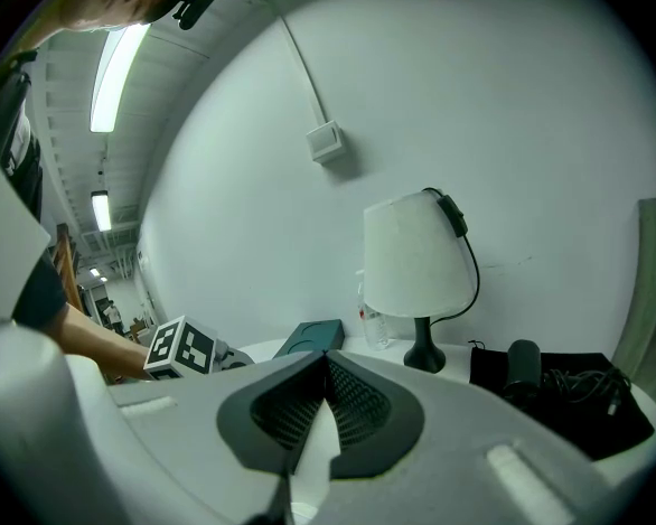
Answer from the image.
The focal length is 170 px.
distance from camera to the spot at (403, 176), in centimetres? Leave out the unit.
36.9
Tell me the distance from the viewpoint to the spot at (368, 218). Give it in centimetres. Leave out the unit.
27.6
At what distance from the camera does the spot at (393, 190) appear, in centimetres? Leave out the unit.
38.8
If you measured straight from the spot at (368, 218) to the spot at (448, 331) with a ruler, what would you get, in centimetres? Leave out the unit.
39.3
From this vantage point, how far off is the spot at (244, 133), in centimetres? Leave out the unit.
54.4
